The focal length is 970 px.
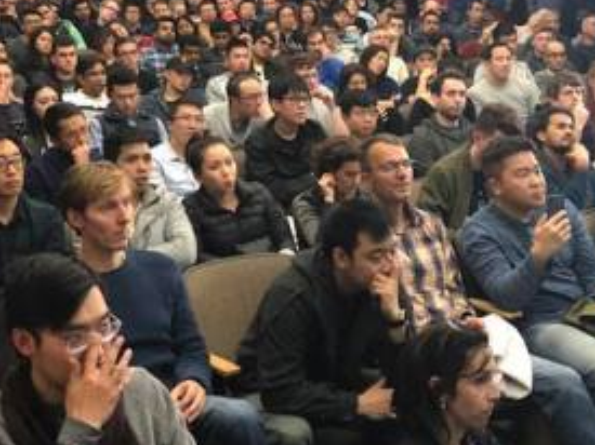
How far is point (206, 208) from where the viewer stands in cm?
349

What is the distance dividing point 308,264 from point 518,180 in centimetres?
96

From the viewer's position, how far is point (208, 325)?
2790 millimetres

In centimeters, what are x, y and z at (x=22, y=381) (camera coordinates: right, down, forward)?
(-46, 26, 165)

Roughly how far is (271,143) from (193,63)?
2696 millimetres

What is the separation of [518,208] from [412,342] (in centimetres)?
116

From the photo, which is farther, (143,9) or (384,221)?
(143,9)

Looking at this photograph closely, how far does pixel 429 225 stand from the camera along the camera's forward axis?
3116 mm

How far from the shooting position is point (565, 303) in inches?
123

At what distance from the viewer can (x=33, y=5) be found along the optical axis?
26.1 ft

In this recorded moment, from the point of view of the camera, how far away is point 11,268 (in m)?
1.68

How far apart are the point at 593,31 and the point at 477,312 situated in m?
5.36

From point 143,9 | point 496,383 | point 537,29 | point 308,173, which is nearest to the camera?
point 496,383

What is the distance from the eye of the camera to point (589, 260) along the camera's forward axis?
3.17 metres

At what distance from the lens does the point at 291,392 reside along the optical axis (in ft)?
7.78

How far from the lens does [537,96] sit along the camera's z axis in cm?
590

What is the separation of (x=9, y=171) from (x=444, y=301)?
1385 mm

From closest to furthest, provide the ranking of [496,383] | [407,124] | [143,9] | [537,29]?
[496,383] → [407,124] → [537,29] → [143,9]

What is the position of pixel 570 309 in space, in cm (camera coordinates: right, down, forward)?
(87, 28, 310)

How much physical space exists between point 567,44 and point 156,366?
7.15m

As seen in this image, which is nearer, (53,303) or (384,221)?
(53,303)

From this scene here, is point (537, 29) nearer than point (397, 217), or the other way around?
point (397, 217)

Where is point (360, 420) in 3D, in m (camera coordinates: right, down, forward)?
(0.15, 0.47, 2.36)
